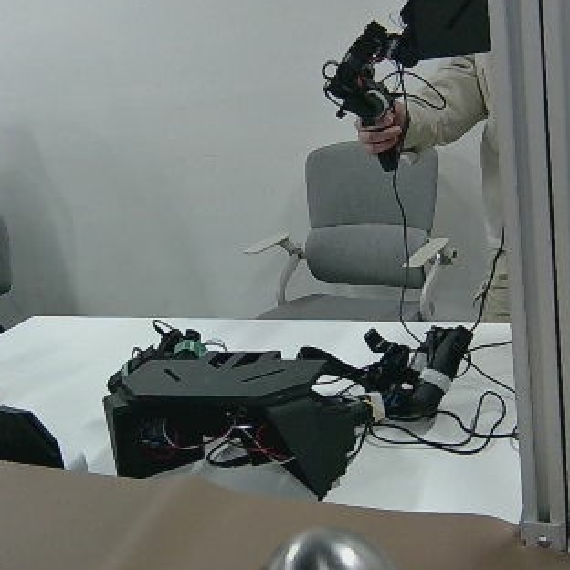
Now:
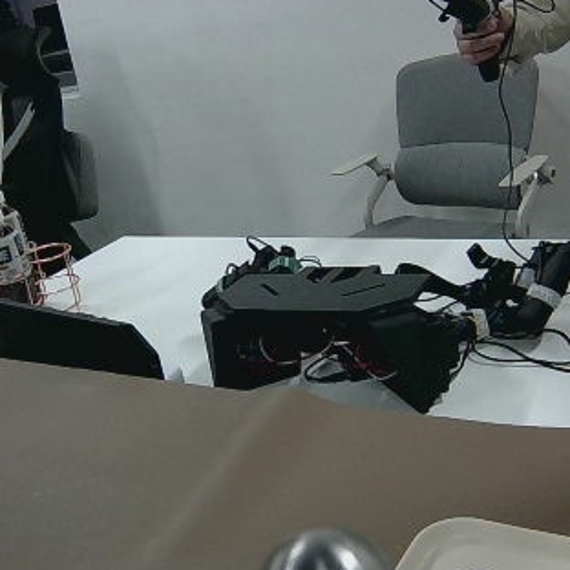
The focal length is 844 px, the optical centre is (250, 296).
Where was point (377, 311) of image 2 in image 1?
[274, 397]
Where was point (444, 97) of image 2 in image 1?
[352, 181]
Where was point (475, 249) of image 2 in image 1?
[372, 333]
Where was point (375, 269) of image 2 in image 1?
[275, 354]
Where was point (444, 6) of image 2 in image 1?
[341, 103]
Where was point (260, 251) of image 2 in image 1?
[166, 334]
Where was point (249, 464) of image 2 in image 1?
[143, 556]
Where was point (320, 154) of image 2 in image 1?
[234, 233]
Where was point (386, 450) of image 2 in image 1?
[277, 538]
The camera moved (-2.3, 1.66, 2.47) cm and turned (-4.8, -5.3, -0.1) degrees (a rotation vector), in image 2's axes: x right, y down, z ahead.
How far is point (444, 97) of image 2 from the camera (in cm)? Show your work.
In image 1: (352, 181)
Lens distortion: small
Corrected for the turn = (352, 181) rotated by (4.8, 5.3, 0.1) degrees = (435, 106)
Shift in x = 435 - 444 = -9 px, too small to triangulate
Depth ≈ 246.4 cm
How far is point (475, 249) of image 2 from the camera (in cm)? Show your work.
In image 1: (372, 333)
Lens distortion: small
Corrected for the turn = (372, 333) rotated by (4.8, 5.3, 0.1) degrees = (453, 263)
Shift in x = 453 - 475 = -22 px
Pixels from centre = 453 - 250 = 203 px
Depth = (focal length · move right - pixels from centre · move ahead) / shift = (844 · (-2.3) - 203 · 2.47) / (-22) = (-1941.2 - 501.41) / (-22) = -2442.61 / (-22) = 111.0 cm
